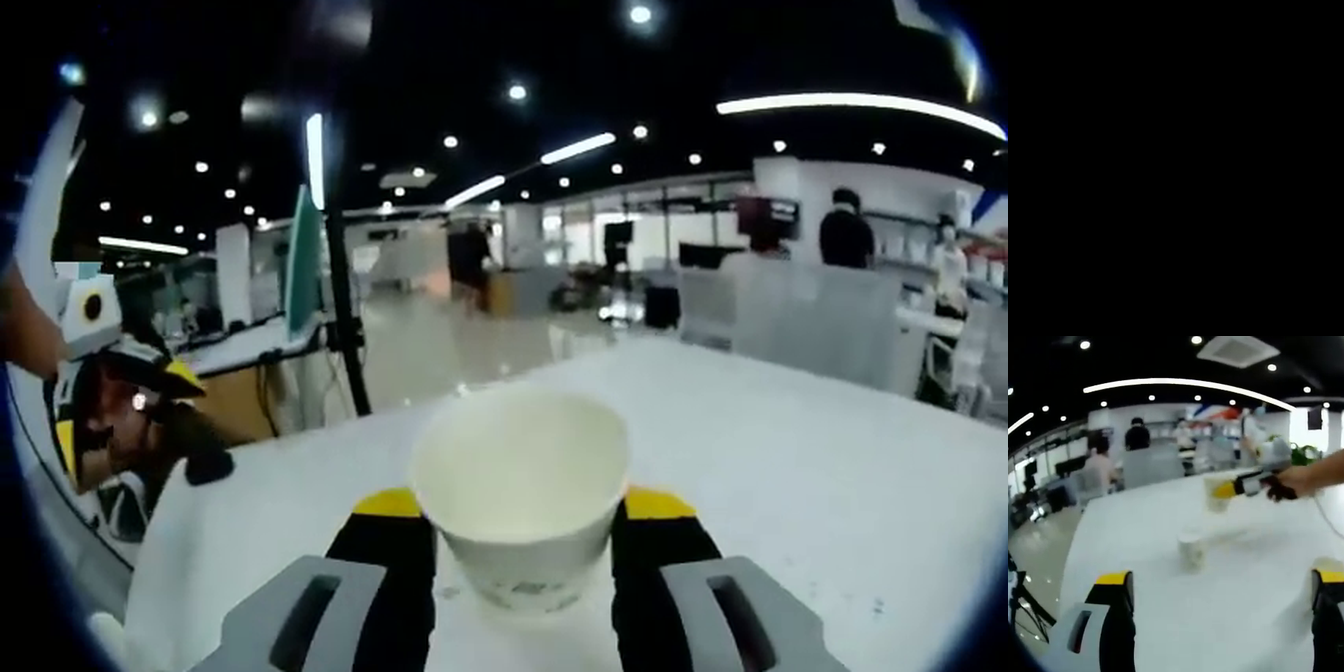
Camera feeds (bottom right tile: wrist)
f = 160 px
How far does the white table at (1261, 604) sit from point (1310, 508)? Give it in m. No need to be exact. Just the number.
0.52

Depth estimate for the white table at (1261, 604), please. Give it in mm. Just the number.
210

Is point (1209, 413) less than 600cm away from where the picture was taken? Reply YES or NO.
YES

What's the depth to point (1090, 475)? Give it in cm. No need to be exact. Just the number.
176

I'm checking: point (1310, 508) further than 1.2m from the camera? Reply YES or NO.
NO

